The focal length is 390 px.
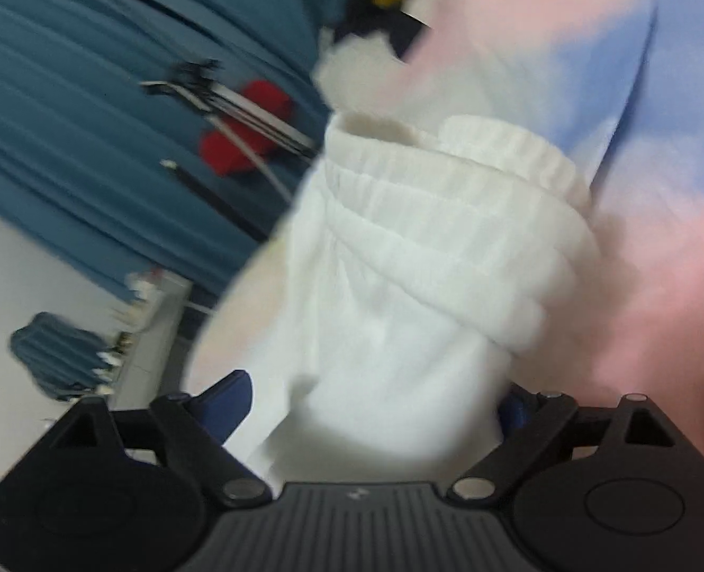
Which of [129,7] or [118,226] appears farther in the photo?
[118,226]

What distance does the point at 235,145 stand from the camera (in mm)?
1364

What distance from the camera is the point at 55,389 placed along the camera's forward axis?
1.45 m

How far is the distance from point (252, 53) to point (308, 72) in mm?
231

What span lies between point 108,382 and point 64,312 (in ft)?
2.45

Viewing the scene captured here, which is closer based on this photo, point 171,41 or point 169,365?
point 171,41

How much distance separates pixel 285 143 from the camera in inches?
56.28

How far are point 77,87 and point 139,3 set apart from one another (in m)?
0.48

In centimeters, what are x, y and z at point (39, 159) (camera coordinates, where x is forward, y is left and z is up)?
(145.0, 159.9, 64.6)

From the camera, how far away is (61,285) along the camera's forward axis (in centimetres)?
178.1

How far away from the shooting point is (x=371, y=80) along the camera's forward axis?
832 millimetres

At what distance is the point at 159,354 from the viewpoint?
5.048 feet

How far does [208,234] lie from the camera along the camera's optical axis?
1.82 m

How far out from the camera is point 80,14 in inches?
40.52

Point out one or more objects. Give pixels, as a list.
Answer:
- white cloth (380,324)

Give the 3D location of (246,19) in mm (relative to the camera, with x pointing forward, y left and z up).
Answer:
(1156, 394, 974)

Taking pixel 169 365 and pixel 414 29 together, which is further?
pixel 169 365

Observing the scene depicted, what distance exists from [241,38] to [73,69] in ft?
2.67
